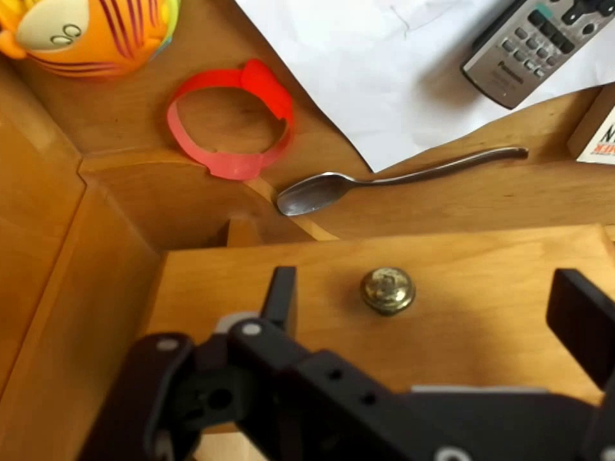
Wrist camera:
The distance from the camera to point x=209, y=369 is 11.1 cm.
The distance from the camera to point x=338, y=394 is 8.5 cm.
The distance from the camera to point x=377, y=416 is 7.8 cm.
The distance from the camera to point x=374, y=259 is 20.9 cm.
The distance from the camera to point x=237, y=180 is 36.4 cm.
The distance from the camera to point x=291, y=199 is 39.1 cm.
